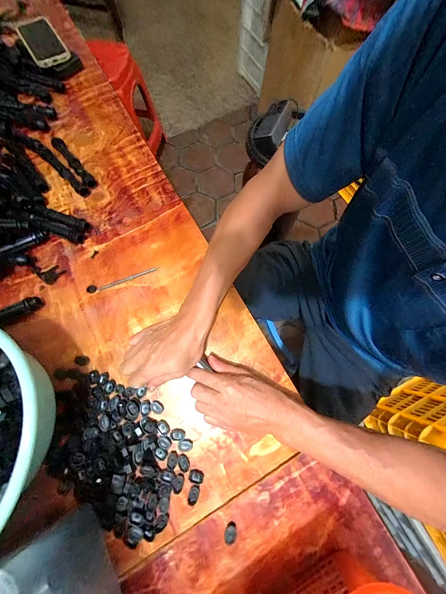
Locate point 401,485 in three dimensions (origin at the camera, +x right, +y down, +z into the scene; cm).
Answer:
(20.3, 21.5, 23.7)

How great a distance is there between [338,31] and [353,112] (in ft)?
3.090

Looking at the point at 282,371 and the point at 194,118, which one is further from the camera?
the point at 194,118

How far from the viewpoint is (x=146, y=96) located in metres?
1.090

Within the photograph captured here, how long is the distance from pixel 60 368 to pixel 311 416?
0.390 metres

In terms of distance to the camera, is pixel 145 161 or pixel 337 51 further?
pixel 337 51

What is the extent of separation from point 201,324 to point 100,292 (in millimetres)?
208

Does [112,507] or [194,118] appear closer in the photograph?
[112,507]

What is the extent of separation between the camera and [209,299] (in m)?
0.314

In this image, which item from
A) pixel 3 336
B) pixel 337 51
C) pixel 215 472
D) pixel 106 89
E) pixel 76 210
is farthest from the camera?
pixel 337 51

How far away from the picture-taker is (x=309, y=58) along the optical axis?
32.69 inches

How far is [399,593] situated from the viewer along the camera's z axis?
20.1cm

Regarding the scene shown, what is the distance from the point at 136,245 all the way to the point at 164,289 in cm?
10.6

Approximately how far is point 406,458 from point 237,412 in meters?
0.203

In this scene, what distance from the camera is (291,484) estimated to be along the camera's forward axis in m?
0.306

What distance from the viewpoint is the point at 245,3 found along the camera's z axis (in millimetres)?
1050

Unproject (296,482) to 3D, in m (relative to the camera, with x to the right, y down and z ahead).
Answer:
(0.108, 0.275, 0.307)

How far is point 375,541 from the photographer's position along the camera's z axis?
0.286 m

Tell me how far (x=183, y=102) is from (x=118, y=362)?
5.549 feet

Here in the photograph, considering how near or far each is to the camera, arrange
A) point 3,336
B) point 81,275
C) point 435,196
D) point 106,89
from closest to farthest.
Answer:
point 435,196, point 3,336, point 81,275, point 106,89

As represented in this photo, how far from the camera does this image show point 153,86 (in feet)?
4.097

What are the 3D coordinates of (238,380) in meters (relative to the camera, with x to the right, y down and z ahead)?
(0.022, 0.117, 0.290)

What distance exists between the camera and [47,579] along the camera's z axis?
19.8 cm
